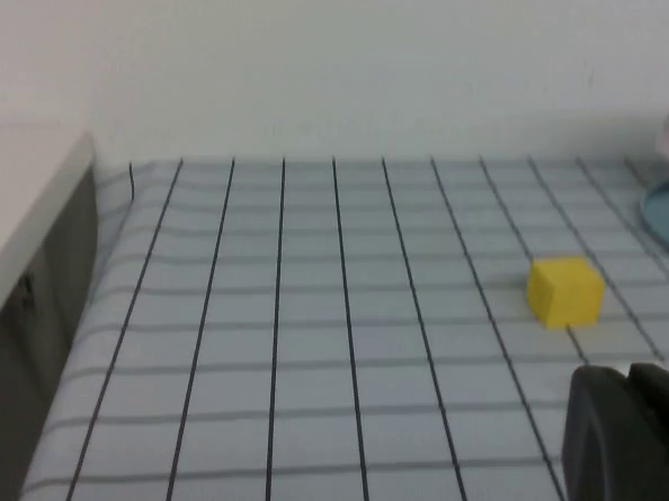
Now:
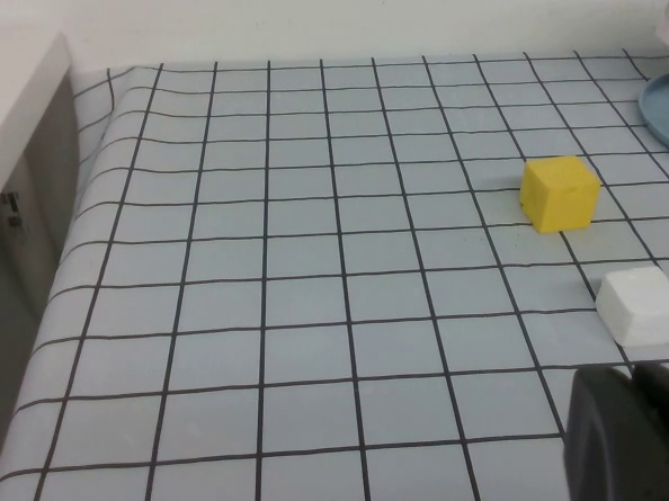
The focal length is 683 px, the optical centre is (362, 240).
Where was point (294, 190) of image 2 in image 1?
[306, 280]
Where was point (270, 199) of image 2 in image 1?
[282, 289]
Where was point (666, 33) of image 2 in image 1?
[662, 142]
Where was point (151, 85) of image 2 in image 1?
[171, 177]
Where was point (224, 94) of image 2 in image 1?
[240, 188]
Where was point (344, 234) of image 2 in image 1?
[353, 324]
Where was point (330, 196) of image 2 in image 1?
[340, 287]
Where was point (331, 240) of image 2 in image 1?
[341, 329]
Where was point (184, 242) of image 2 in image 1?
[196, 328]
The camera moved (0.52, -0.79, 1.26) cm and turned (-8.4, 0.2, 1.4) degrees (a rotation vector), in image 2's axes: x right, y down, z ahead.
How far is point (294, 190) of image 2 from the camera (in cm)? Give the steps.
Match in image 1: (306, 280)
Lens distortion: small
Corrected for the turn = (306, 280) rotated by (8.4, -0.2, -1.4) degrees = (303, 181)
Shift in x = 303 - 294 = 9 px, too small to triangulate
Estimated depth ≈ 51.6 cm
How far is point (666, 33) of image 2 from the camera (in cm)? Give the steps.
Match in image 1: (662, 142)
Lens distortion: small
Corrected for the turn = (662, 142) rotated by (8.4, -0.2, -1.4) degrees = (665, 29)
Shift in y = 29 - 33 = -4 px, too small to triangulate
Estimated depth ≈ 57.9 cm
